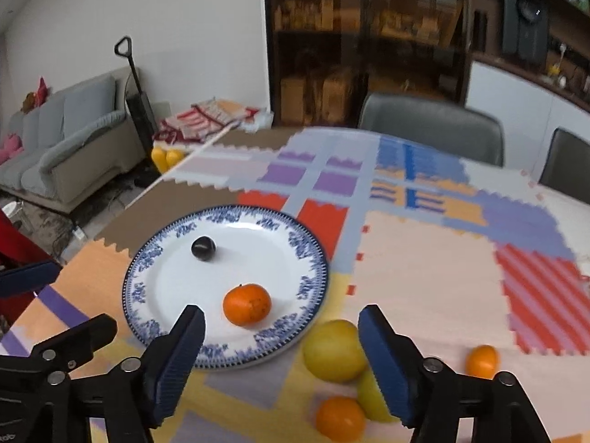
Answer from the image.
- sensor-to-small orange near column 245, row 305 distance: 22.2 cm
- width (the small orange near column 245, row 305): 4.1 cm
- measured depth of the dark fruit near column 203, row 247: 29.7 cm
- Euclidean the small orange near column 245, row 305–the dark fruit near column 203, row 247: 10.3 cm
